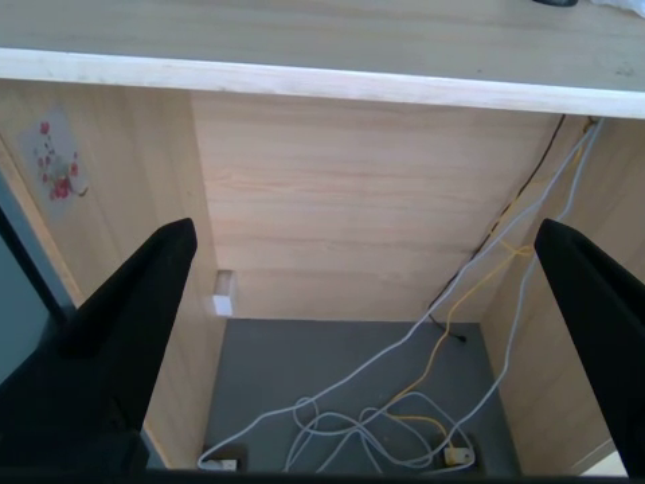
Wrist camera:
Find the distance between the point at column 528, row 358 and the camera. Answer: ~101.8 cm
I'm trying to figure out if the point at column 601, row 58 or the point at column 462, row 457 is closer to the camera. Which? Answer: the point at column 601, row 58
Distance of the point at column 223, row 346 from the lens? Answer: ~118.4 cm
